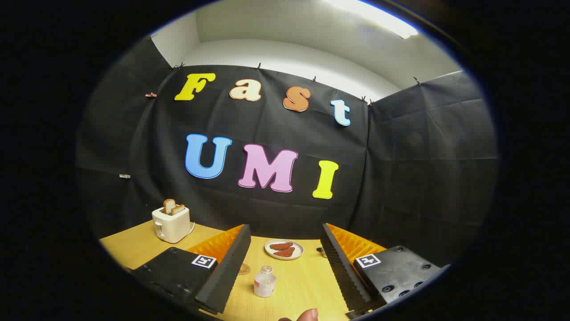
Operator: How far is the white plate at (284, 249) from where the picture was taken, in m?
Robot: Estimated at 0.635m.
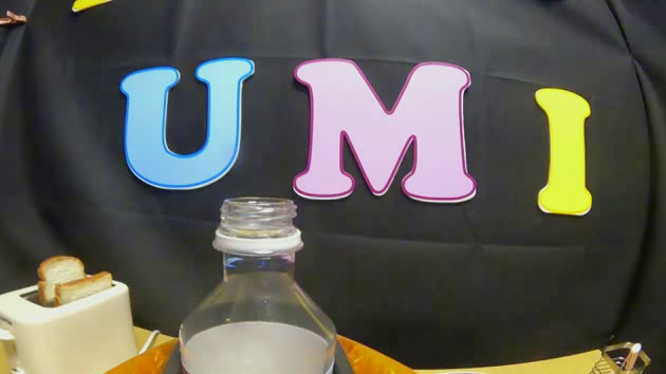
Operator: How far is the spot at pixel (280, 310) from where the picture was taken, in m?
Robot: Estimated at 0.106m.
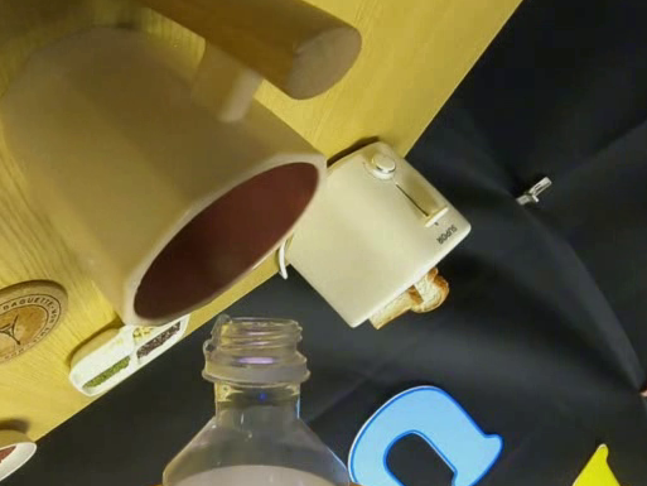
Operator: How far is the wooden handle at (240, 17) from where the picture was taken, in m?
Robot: Estimated at 0.066m.
